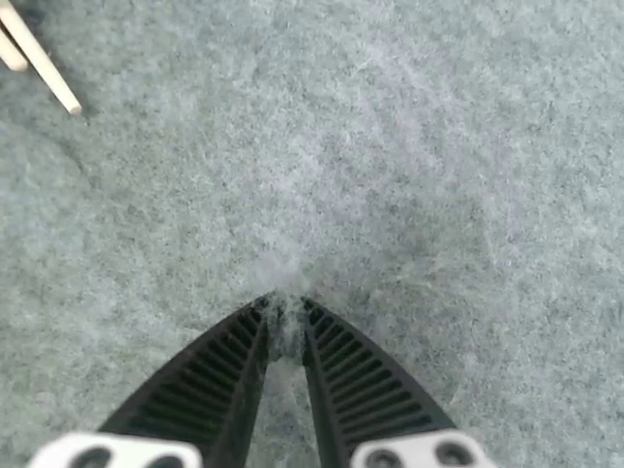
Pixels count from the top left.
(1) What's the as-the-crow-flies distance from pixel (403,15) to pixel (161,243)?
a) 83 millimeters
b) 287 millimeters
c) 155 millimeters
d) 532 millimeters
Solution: c) 155 millimeters
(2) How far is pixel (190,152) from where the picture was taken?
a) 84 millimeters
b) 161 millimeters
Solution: b) 161 millimeters
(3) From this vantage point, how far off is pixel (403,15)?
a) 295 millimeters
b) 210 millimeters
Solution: b) 210 millimeters
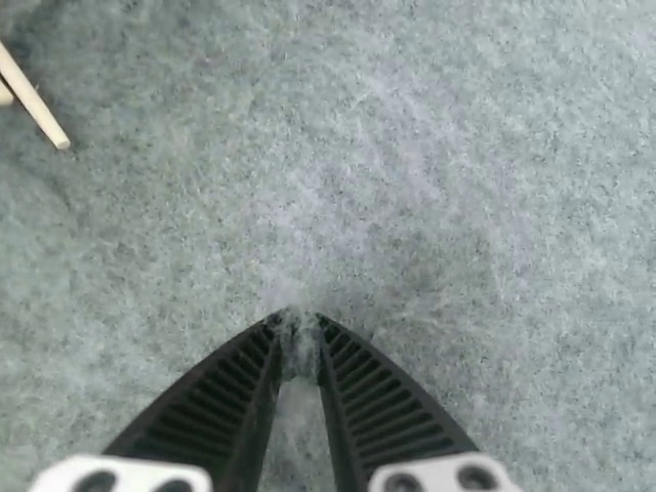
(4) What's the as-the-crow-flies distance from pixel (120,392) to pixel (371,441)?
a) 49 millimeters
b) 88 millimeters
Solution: b) 88 millimeters
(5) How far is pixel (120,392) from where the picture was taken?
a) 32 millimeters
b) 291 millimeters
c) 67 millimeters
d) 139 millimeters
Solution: d) 139 millimeters
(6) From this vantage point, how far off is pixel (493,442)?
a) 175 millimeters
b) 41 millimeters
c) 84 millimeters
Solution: a) 175 millimeters
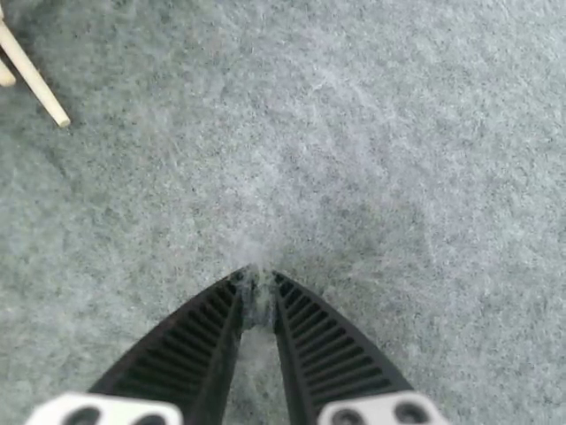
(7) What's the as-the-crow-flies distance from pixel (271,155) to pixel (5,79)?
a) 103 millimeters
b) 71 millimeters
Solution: a) 103 millimeters
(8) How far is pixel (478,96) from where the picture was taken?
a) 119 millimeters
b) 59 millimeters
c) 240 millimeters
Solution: c) 240 millimeters
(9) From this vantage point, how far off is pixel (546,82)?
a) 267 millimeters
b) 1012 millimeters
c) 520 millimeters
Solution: a) 267 millimeters
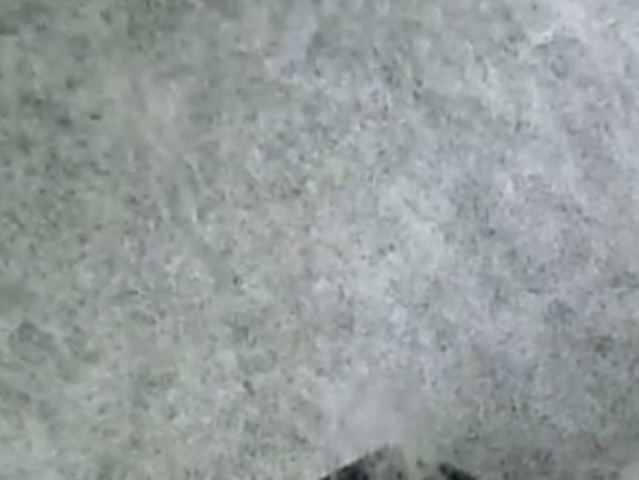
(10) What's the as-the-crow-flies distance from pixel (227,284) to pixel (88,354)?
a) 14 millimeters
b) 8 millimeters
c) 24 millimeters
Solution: c) 24 millimeters
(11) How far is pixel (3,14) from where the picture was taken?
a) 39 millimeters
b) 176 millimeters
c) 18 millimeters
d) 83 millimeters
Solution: b) 176 millimeters
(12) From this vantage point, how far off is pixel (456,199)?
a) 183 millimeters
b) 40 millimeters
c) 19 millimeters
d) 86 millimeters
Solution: a) 183 millimeters
